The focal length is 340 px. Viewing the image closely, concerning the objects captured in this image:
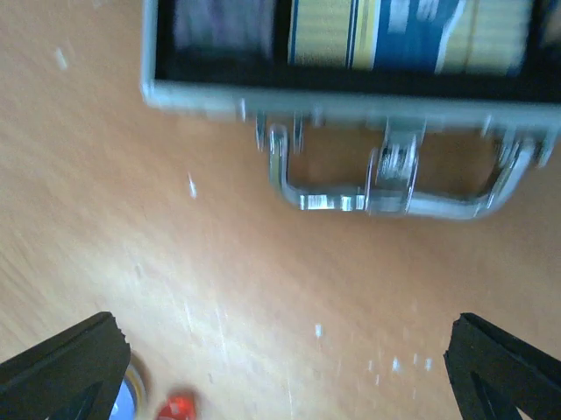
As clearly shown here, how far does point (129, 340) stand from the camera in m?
0.18

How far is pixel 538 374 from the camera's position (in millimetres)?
61

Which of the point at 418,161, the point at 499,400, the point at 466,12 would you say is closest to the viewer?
the point at 499,400

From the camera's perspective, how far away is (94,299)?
6.98 inches

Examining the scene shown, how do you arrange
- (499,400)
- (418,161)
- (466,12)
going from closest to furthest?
(499,400), (466,12), (418,161)

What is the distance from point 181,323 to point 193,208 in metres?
0.06

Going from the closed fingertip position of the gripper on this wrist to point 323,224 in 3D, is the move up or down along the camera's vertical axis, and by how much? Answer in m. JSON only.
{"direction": "up", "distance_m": 0.027}

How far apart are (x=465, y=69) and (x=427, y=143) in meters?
0.04

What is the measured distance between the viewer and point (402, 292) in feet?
0.54

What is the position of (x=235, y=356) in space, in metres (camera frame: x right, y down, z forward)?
(-0.023, 0.075, 0.174)

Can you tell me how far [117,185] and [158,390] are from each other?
0.357 feet

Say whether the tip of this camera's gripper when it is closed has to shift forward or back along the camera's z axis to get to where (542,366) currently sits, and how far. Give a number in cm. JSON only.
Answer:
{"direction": "back", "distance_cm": 3.3}

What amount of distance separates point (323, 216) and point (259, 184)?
0.03 meters

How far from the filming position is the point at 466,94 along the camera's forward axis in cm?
13.0

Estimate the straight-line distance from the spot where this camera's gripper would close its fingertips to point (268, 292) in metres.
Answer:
0.08

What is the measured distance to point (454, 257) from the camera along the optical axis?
6.40 inches

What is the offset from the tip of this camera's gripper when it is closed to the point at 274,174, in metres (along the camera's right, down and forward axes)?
(-0.004, -0.049, 0.053)

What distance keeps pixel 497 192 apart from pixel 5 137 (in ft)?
0.78

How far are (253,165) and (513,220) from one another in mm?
125

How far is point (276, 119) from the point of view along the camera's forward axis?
13.7 cm

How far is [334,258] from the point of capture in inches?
6.57

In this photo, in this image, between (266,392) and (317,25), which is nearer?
(317,25)

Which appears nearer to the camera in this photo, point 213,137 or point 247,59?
point 247,59

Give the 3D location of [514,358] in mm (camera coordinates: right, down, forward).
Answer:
(46, 29, 66)

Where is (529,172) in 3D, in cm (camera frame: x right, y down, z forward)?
(11.5, -1.7, 15.7)

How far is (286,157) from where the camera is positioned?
14.4 centimetres

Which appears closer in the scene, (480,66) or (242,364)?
(480,66)
